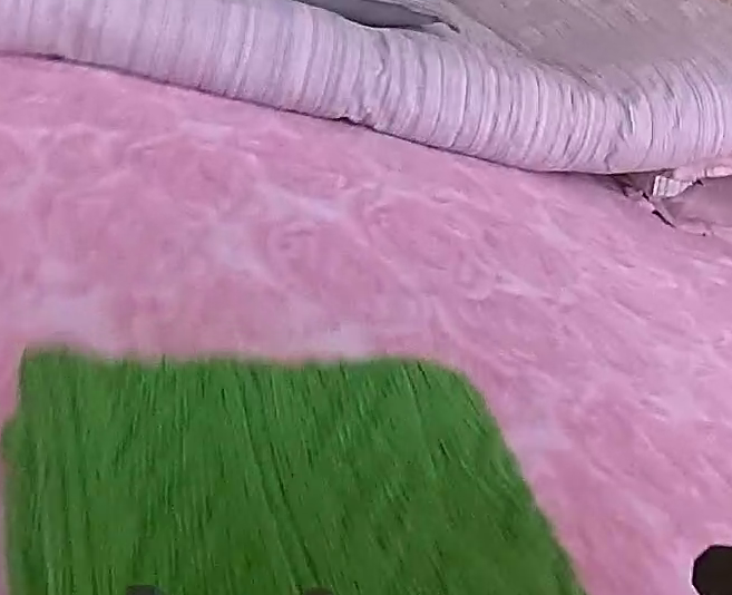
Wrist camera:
### Depth estimate for the point at [401, 11], please. Use centimetres. Leave out the unit.
97.6

### depth from camera for the point at [493, 205]
Use centimetres. Leave out the unit.
82.3

### Please report the distance between the lens and the point at [481, 359]. Use centimetres. Leave out the unit.
55.5

### Say which is more distant from the camera: the point at [428, 478] or the point at [363, 311].
point at [363, 311]

### What's the range from the camera to the point at [126, 15], in centimetres? Leave out the unit.
74.4

